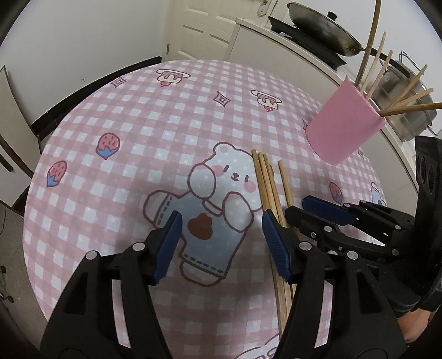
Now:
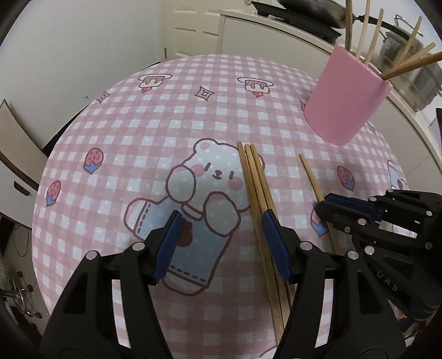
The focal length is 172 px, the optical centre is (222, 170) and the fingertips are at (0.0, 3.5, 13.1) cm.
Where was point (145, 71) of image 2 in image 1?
[163, 65]
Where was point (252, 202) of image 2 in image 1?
[264, 204]
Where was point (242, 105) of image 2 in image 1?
[255, 116]
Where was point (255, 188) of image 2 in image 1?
[267, 192]
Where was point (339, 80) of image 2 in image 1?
[344, 111]
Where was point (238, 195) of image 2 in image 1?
[252, 196]
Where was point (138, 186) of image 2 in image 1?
[159, 178]
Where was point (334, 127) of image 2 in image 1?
[331, 148]
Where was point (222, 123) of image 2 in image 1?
[238, 131]
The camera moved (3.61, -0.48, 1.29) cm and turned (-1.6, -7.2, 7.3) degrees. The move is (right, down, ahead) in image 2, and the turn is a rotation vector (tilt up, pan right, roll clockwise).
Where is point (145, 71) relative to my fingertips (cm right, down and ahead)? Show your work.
Same point in image 1: (163, 65)
Lens distortion: too large to triangulate
Depth by eye ≈ 22.5 cm
Right of the camera ≈ -12.5 cm
Down from the camera ≈ -16.2 cm
Offset = (right, down, depth) − fingertips = (-12.5, -16.2, 22.5) − (0.0, 3.5, 13.1) = (-12.5, -19.7, 9.4) cm
Between the fingers? no
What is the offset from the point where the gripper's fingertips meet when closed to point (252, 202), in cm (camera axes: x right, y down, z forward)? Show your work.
Same point in image 1: (264, 204)
Lens distortion: small
Corrected for the turn = (264, 204) rotated by (1.6, 7.2, -7.3) degrees = (291, 193)
Parallax in x = 291 − 252 = 39 px
Pixels from centre = 291 − 222 = 69 px
Depth = (focal length × move right − pixels from centre × move ahead) ÷ parallax = (172 × 3.61 − 69 × 1.29) ÷ 39 = (620.92 − 89.01) ÷ 39 = 531.91 ÷ 39 = 13.6 cm
Right of the camera = (x − centre x) × depth ÷ focal length = (252 − 222) × 13.6 ÷ 172 = 2.4 cm
Down from the camera = (y − centre y) × depth ÷ focal length = (202 − 170) × 13.6 ÷ 172 = 2.5 cm
Offset = (right, down, depth) − fingertips = (2.4, 2.5, 13.6) − (0.0, 3.5, 13.1) = (2.4, -1.0, 0.5) cm
Between the fingers? maybe
